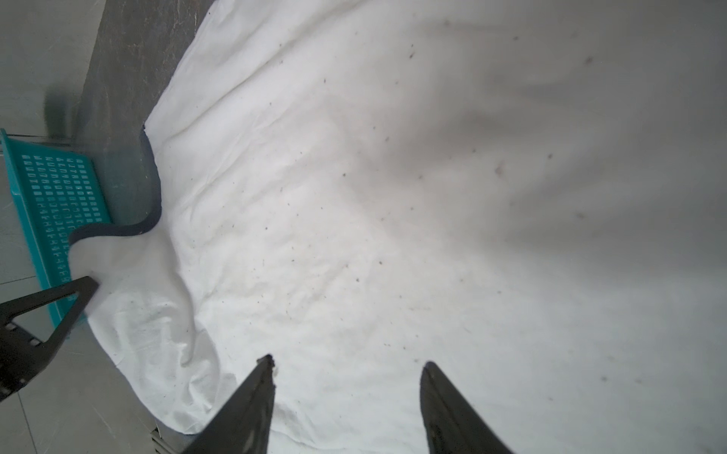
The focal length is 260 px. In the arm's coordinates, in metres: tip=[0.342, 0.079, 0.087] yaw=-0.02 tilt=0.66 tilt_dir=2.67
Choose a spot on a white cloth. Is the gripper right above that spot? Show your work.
White cloth: at (392, 196)
Going straight down, the gripper lands at: (425, 296)
Error right in the picture ~ -0.023 m
Error up in the picture ~ 0.056 m
Picture right, in the arm's axes = (cos(yaw), sin(yaw)) = (cos(-0.02), sin(-0.02)) = (1.000, -0.020)
Picture up, in the arm's axes = (-sin(yaw), cos(yaw)) = (0.020, 1.000)
Move = error right * picture right + error up * picture up = -0.023 * (1.000, -0.020) + 0.056 * (0.020, 1.000) = (-0.022, 0.056) m
Target = tip + move = (0.342, 0.079) + (-0.022, 0.056) = (0.320, 0.135) m
Length of the move = sqrt((-0.022)**2 + 0.056**2) = 0.060 m
Lined up (within 0.02 m)? 0.060 >= 0.02, so no
